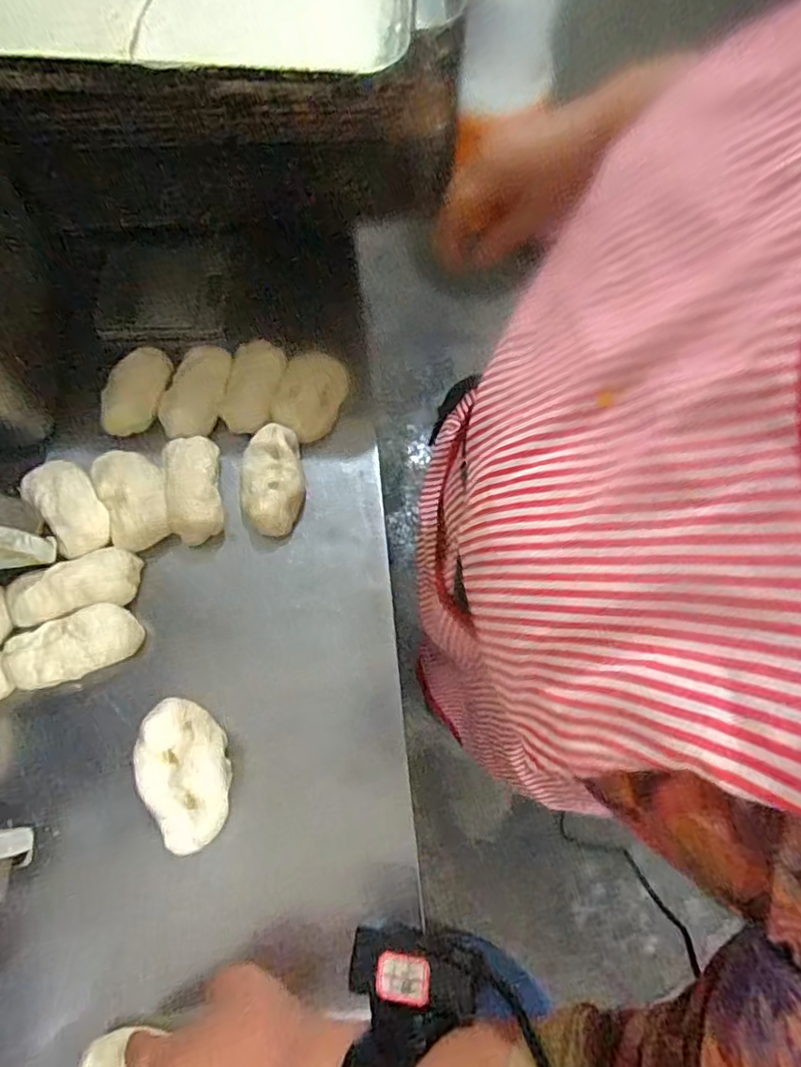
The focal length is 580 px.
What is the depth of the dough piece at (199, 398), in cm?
53.8
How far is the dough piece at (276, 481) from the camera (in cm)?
51.4
